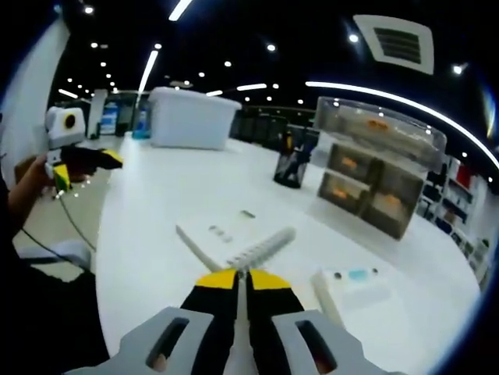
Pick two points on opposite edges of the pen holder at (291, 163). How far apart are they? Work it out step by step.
Actual size: about 7.1 cm
Opposite edges: (277, 163), (304, 171)
Size in the image = sqrt((304 - 277)^2 + (171 - 163)^2) = 28 px
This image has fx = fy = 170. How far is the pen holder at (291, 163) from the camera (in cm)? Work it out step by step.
Depth = focal length * actual size / size in the image = 170 * 7.1 / 28 = 43.1 cm
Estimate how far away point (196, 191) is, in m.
0.271
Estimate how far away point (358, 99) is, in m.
3.205
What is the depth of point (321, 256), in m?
0.166
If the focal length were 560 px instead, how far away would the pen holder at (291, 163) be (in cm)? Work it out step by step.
Depth = focal length * actual size / size in the image = 560 * 7.1 / 28 = 142.0 cm
